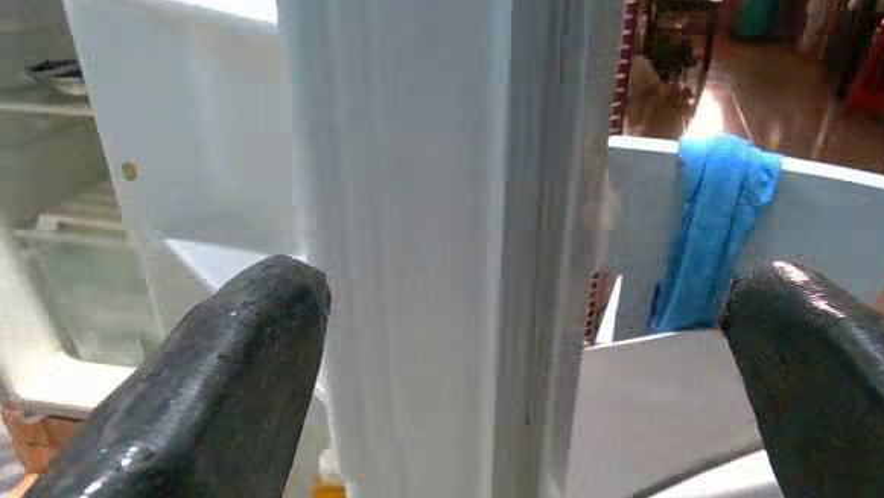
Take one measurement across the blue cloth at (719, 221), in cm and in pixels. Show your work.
Real span ≈ 23.4 cm
Edge pixels: (701, 325), (734, 136)
Span in the image = √((734 − 701)² + (325 − 136)²) = 192 px
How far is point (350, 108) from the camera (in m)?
0.222
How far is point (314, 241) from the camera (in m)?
0.239
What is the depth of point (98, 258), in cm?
84.2
